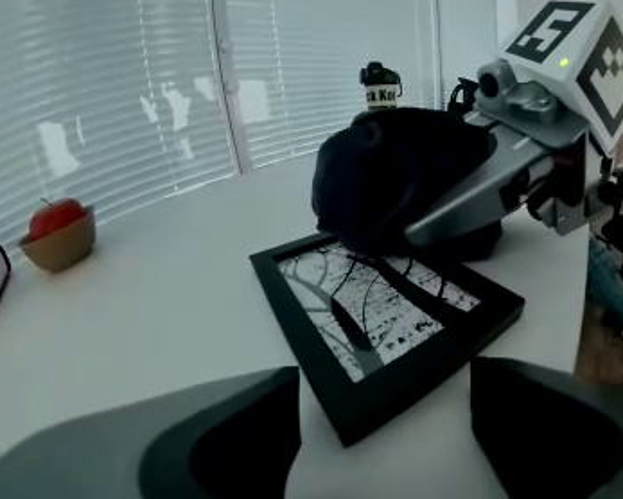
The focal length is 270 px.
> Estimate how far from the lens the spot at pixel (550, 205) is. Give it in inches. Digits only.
5.8
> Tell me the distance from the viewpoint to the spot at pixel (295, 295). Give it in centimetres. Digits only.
16.5
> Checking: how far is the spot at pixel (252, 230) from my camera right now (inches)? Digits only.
12.0
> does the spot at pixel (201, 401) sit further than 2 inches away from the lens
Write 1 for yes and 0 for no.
1
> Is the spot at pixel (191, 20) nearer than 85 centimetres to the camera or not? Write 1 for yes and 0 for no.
1
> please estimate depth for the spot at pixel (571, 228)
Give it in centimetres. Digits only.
14.9
